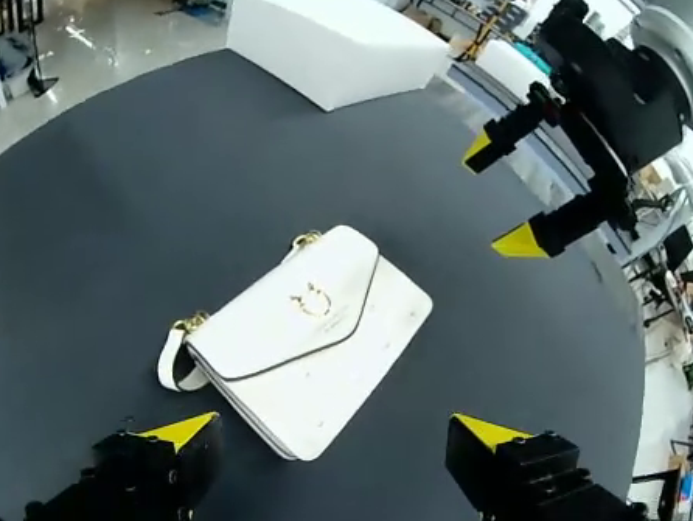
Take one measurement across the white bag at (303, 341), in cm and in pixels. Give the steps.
True size ≈ 13.4 cm
Endpoints: (243, 293), (369, 394)
Size in pixels = sqrt((369 - 243)^2 + (394 - 293)^2) = 161 px
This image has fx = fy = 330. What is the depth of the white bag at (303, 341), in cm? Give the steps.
Depth = focal length * true size / size in pixels = 330 * 13.4 / 161 = 27.5 cm
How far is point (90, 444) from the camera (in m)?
0.215
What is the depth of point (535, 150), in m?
0.936
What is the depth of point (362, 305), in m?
0.294
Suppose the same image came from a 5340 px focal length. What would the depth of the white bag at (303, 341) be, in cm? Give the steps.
Depth = focal length * true size / size in pixels = 5340 * 13.4 / 161 = 444.4 cm
